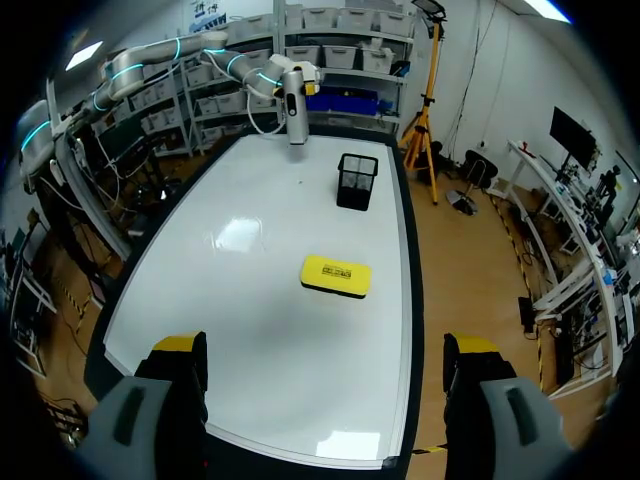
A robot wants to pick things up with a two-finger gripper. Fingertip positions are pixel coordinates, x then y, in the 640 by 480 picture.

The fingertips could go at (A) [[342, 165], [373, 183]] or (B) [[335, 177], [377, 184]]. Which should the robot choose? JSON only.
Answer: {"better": "B", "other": "too_narrow"}

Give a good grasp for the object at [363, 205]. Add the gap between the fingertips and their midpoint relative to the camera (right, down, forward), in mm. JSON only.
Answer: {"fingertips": [[336, 171], [378, 178]], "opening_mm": 90, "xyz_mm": [69, -150, 430]}

